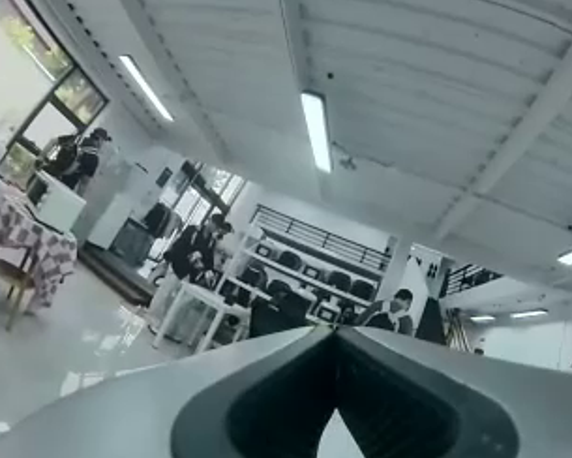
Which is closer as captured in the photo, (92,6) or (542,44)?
(542,44)

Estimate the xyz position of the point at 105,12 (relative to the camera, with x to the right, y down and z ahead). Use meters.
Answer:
(-2.393, -2.587, 2.710)

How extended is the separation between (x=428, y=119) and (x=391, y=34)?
888 millimetres

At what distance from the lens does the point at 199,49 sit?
9.091ft

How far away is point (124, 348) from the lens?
2.48m

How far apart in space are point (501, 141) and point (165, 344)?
13.235 ft

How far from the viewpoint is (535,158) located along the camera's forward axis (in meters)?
1.89

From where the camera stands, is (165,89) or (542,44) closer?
(542,44)

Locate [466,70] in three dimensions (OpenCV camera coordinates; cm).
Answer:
(127.2, -112.1, 156.4)

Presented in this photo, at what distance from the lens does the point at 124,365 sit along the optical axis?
2158 mm

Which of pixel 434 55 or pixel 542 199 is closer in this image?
pixel 434 55

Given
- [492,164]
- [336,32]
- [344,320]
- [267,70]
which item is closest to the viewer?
[336,32]

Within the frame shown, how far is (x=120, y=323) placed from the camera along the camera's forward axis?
3011mm

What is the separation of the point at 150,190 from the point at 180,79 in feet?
8.77

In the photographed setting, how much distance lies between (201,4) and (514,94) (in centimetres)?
280.7

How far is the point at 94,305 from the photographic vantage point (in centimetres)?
306.5

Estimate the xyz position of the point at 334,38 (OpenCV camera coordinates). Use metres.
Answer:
(0.348, -1.496, 1.895)

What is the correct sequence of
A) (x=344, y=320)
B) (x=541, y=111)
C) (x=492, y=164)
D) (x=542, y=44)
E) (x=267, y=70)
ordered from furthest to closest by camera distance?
1. (x=344, y=320)
2. (x=267, y=70)
3. (x=492, y=164)
4. (x=541, y=111)
5. (x=542, y=44)

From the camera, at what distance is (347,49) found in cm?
194.0

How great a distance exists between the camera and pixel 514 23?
107.1cm

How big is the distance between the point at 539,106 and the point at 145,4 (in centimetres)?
385.0

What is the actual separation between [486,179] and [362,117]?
1.40 m

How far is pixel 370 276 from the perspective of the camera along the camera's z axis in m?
3.74
